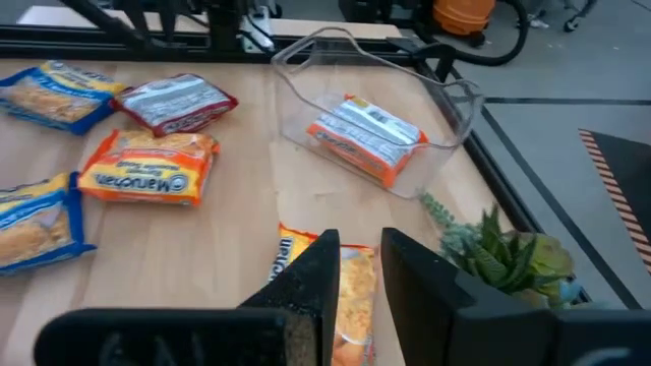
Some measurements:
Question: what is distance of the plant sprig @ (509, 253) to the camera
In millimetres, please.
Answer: Estimated at 272 millimetres.

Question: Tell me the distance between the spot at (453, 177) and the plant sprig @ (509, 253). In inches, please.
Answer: Somewhere around 8.3 inches.

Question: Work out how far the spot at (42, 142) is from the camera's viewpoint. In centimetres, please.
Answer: About 41.0 centimetres.

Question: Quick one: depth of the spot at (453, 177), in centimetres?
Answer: Estimated at 47.0 centimetres.

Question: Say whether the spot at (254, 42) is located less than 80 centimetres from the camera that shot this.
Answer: Yes

